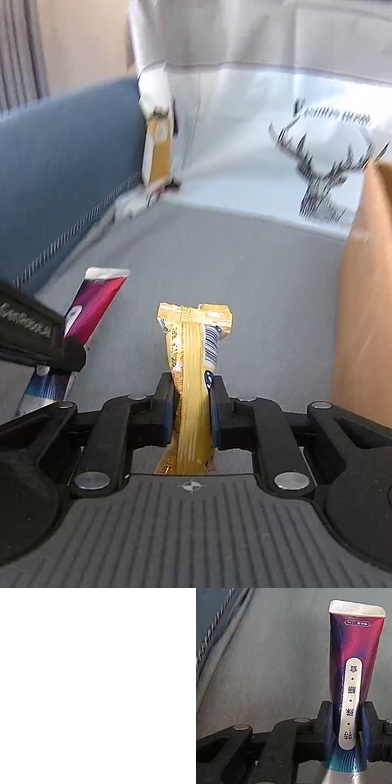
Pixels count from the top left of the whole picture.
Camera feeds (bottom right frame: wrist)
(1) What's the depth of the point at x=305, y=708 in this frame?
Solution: 22.9 cm.
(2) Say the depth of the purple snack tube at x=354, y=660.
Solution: 15.5 cm.
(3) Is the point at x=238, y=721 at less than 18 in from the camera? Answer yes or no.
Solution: Yes.
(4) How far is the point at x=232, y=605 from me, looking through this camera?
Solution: 23.7 cm.
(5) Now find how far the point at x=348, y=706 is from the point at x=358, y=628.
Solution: 4.8 cm.
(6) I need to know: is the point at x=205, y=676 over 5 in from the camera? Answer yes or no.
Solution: Yes.
